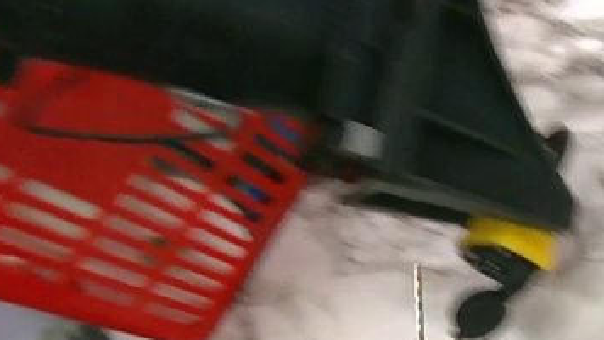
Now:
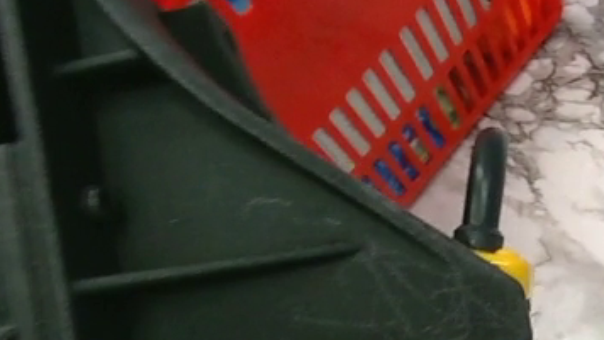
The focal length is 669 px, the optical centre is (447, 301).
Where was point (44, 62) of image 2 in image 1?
moved
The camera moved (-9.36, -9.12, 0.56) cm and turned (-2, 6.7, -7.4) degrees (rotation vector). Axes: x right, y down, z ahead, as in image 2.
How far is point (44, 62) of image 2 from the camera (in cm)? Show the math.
In image 1: it moved, so can't triangulate
Depth by eye ≈ 11.2 cm
